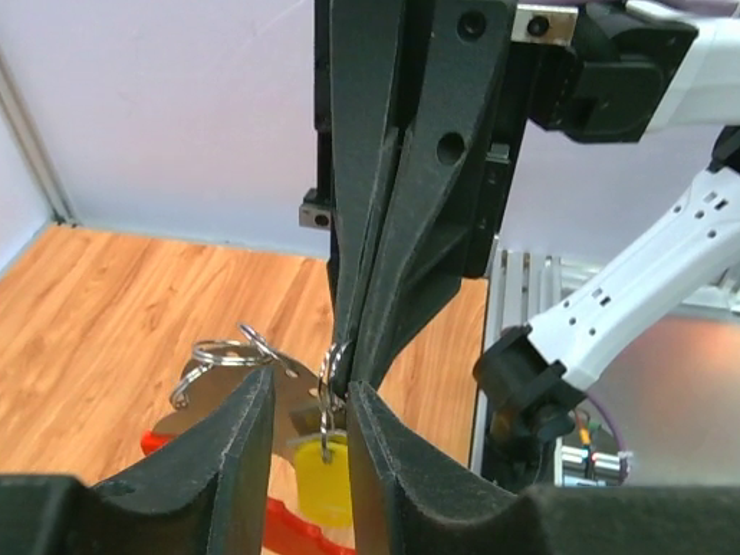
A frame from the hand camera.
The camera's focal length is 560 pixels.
From the fingertips, the distance to the yellow key seen at 324,486 comes to 3.9 centimeters.
